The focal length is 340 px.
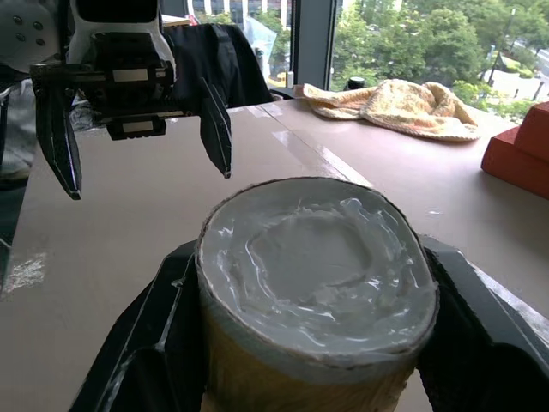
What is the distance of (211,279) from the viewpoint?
0.217 ft

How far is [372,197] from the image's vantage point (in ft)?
0.274

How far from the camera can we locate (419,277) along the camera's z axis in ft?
0.225

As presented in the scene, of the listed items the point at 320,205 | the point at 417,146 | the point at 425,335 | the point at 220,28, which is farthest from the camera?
the point at 220,28

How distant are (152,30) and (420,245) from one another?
19.5cm

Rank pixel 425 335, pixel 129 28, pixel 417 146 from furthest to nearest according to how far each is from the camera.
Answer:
1. pixel 417 146
2. pixel 129 28
3. pixel 425 335

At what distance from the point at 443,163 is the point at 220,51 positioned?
26.65 inches

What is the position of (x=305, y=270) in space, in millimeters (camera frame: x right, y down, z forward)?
(8, 14, 72)

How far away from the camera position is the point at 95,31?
0.616 feet

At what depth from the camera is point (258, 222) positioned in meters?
0.080

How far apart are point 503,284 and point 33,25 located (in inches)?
16.42

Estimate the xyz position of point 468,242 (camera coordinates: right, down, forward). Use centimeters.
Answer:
(19.4, 3.5, 32.7)

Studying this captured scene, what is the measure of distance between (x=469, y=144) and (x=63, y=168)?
508 mm

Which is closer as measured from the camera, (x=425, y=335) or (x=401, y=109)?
(x=425, y=335)

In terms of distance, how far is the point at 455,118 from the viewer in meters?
0.542

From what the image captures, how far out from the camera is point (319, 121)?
56.5 cm

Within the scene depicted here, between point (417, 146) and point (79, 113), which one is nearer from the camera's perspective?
point (79, 113)

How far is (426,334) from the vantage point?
0.061m

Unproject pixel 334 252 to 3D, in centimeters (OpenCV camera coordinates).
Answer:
(1.4, 1.0, 7.5)

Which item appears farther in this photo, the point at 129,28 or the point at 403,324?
the point at 129,28

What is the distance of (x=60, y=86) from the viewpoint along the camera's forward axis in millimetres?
187

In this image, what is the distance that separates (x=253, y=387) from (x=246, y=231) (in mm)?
32

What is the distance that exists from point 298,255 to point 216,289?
0.065 feet
